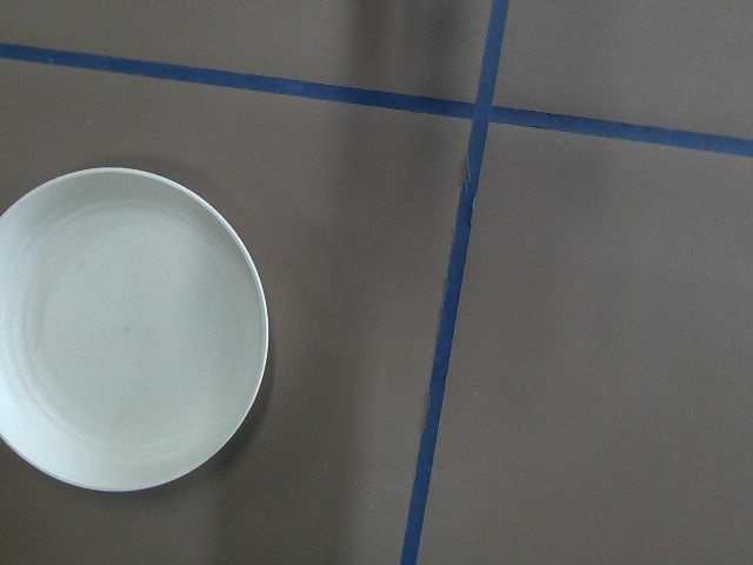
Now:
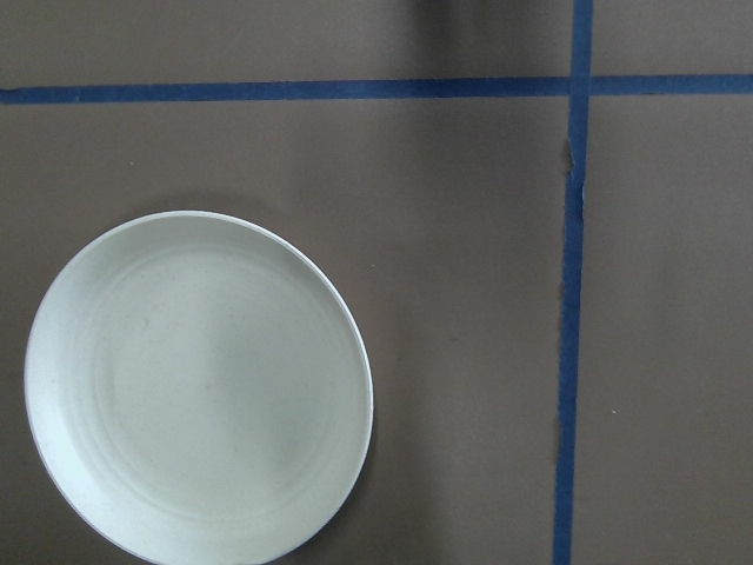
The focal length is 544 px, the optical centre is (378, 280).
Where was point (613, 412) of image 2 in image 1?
[476, 395]
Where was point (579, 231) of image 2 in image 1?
[466, 235]
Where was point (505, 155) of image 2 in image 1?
[413, 162]
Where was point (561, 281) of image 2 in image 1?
[446, 276]
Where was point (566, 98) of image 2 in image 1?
[470, 121]
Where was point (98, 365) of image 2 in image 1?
[32, 296]
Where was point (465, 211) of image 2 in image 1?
[373, 205]
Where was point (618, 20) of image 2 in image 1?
[520, 63]
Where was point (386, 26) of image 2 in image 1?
[327, 38]
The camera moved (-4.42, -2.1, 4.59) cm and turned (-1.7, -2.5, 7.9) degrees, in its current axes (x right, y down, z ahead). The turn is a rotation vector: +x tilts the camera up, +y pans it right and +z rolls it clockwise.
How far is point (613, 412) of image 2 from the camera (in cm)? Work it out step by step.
Match in image 1: (476, 395)
Lens distortion: small
Corrected for the turn = (476, 395) rotated by (1.7, 2.5, -7.9) degrees = (514, 363)
Parallax in x = 514 − 613 = -99 px
Pixels from centre = 514 − 378 = 136 px
Depth = (focal length × move right − pixels from centre × move ahead) / parallax = (544 × (-4.42) − 136 × 4.59) / (-99) = (-2404.48 − 624.24) / (-99) = -3028.72 / (-99) = 30.6 cm
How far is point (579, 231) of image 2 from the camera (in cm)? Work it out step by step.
Match in image 1: (466, 235)
Lens distortion: small
Corrected for the turn = (466, 235) rotated by (1.7, 2.5, -7.9) degrees = (483, 205)
Parallax in x = 483 − 579 = -96 px
Pixels from centre = 483 − 378 = 105 px
Depth = (focal length × move right − pixels from centre × move ahead) / parallax = (544 × (-4.42) − 105 × 4.59) / (-96) = (-2404.48 − 481.95) / (-96) = -2886.43 / (-96) = 30.1 cm
